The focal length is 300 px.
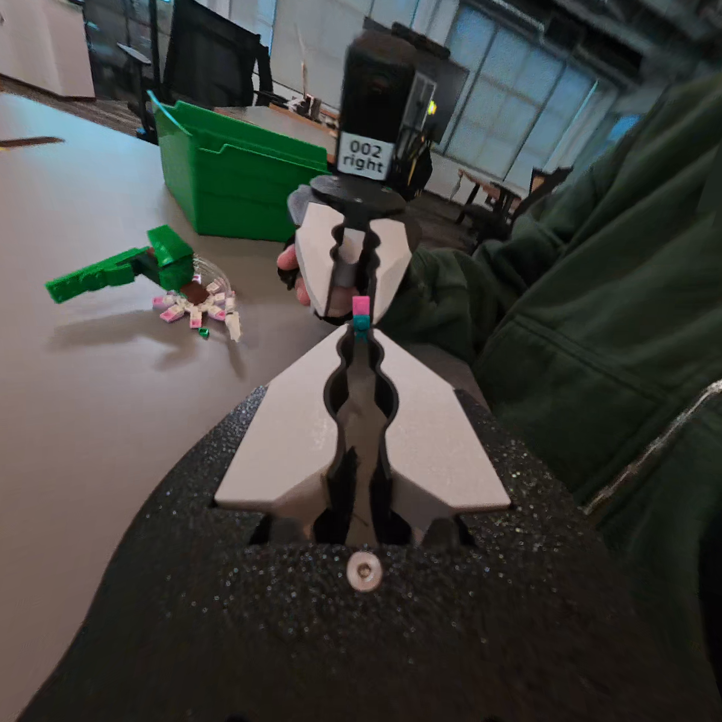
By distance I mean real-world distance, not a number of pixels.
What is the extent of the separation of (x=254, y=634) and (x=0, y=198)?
45.7 centimetres

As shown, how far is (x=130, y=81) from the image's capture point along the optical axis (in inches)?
153.82

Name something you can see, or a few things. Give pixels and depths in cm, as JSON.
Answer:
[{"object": "grey table", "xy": [97, 410], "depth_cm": 17.1}, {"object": "small pink brick", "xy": [360, 304], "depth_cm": 14.2}, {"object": "green bin", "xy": [242, 187], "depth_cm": 35.2}, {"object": "green brick build", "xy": [117, 269], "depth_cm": 21.9}]

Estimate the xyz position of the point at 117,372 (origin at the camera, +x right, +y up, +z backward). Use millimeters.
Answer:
(-155, -7, -194)

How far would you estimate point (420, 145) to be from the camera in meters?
2.769

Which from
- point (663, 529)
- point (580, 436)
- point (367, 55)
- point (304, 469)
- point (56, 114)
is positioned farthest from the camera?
point (56, 114)

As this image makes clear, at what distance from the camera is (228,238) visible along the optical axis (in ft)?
1.271

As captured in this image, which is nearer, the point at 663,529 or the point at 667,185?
the point at 663,529

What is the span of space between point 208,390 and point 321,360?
134 mm

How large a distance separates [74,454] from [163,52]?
6.241m

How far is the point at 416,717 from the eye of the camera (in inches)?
1.44

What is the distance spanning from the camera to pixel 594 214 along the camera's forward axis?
243 millimetres

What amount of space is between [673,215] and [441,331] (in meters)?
0.191

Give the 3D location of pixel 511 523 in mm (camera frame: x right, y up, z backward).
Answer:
(30, -32, -60)

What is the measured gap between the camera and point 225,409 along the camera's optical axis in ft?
0.653

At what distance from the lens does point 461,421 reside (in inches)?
3.30

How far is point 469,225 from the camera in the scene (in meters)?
4.956

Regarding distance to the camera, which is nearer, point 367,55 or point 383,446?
point 383,446
